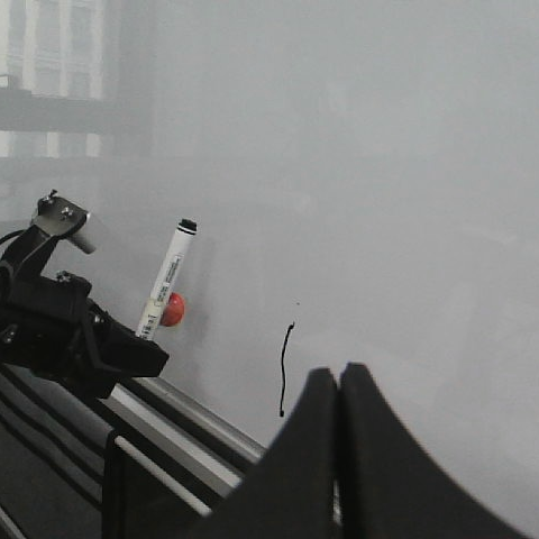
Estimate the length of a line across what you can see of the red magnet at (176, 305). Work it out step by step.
Physical size: about 2.7 cm
Opposite edges: (168, 325), (181, 295)
Size in the image = sqrt((181 - 168)^2 + (325 - 295)^2) = 33 px
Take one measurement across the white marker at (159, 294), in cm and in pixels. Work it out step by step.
Physical size: about 10.1 cm
Opposite edges: (142, 337), (190, 221)
Size in the image = sqrt((190 - 142)^2 + (337 - 221)^2) = 126 px
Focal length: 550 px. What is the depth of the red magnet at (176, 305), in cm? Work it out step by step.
Depth = focal length * physical size / size in the image = 550 * 2.7 / 33 = 45.0 cm
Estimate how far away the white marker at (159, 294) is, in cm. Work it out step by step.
Depth = focal length * physical size / size in the image = 550 * 10.1 / 126 = 44.1 cm
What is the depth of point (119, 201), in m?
0.552
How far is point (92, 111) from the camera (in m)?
0.559
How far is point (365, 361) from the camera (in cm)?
39.3
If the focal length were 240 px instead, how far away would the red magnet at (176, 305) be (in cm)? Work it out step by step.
Depth = focal length * physical size / size in the image = 240 * 2.7 / 33 = 19.6 cm
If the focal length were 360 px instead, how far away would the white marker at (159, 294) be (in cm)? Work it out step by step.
Depth = focal length * physical size / size in the image = 360 * 10.1 / 126 = 28.9 cm
